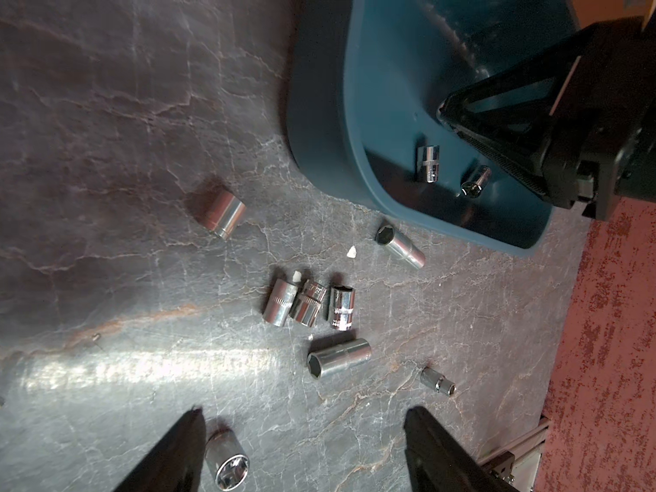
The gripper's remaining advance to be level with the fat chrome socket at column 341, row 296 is 0.099 meters.
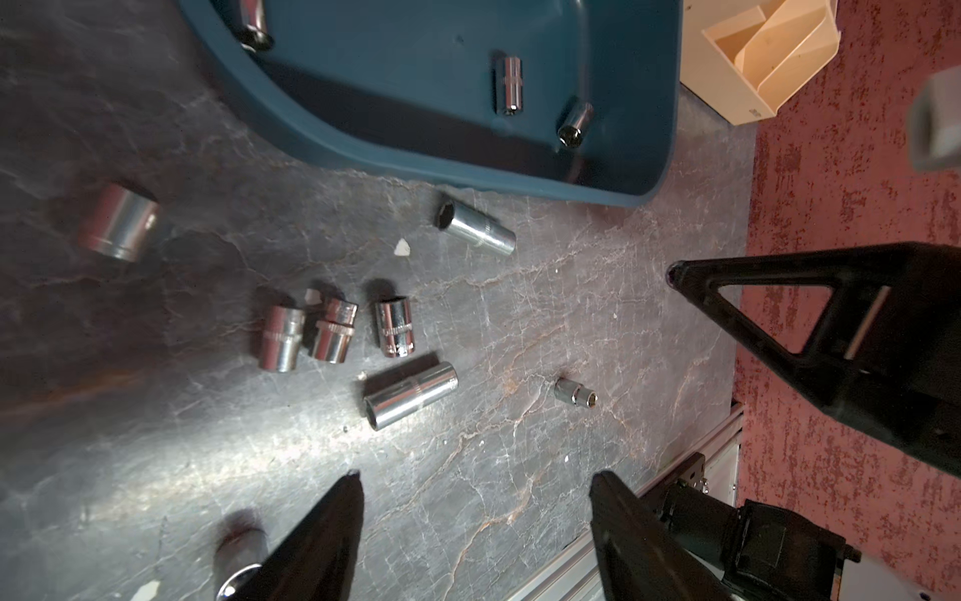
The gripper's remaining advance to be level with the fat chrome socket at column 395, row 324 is 0.076 meters.
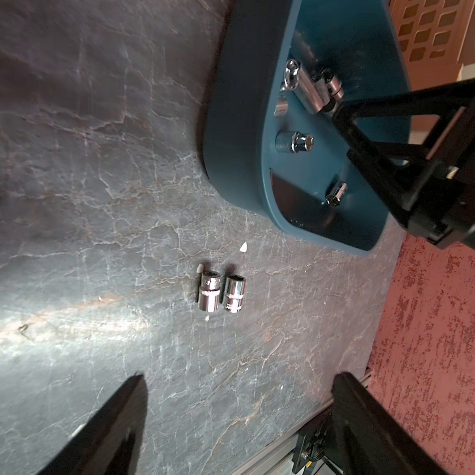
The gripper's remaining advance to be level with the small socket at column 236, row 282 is 0.114 meters.
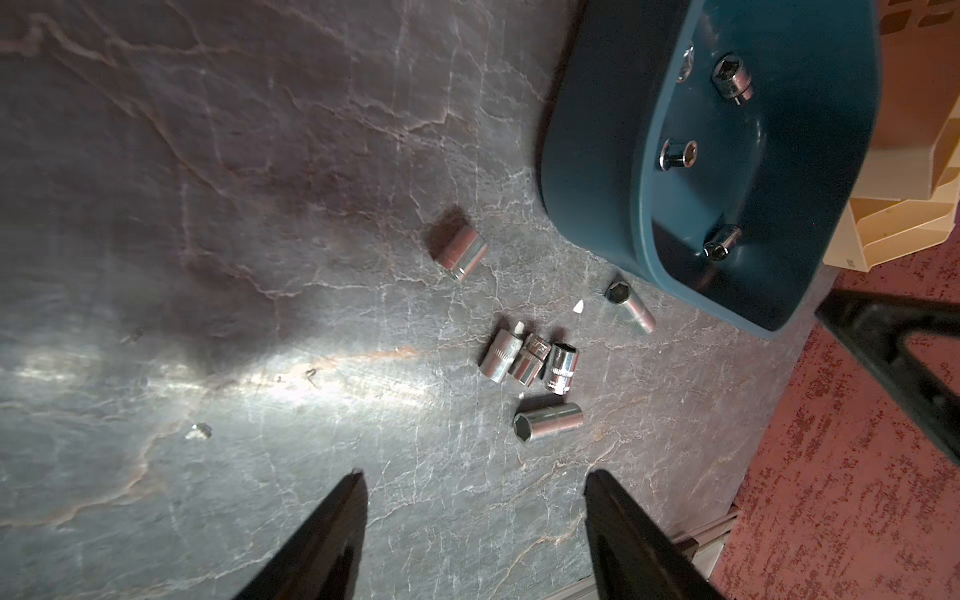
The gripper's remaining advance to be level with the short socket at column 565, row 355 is 0.099 meters.
